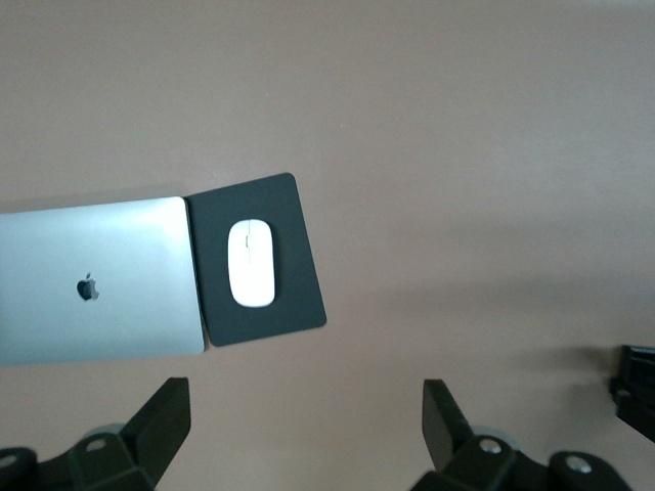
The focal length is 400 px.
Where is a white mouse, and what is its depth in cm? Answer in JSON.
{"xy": [251, 270], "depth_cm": 50.5}
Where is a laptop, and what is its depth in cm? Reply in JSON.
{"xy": [98, 276], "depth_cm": 52.5}
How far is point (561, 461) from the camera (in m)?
0.097
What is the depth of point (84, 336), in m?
0.537
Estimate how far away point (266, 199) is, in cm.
51.3
